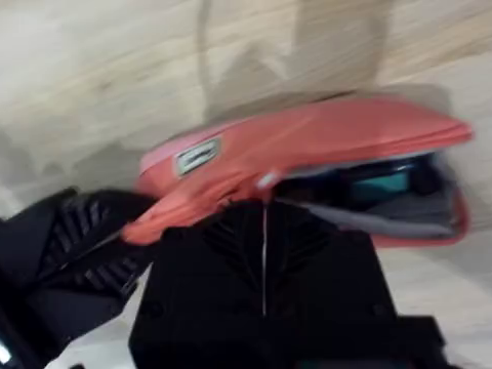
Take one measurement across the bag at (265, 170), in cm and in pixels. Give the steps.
Actual size ~ 21.6 cm
Endpoints: (141, 169), (450, 172)
Size in the image = sqrt((450 - 141)**2 + (172 - 169)**2) = 309 px
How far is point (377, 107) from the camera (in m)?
0.220
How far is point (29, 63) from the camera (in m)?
0.292
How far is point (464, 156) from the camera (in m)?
0.275
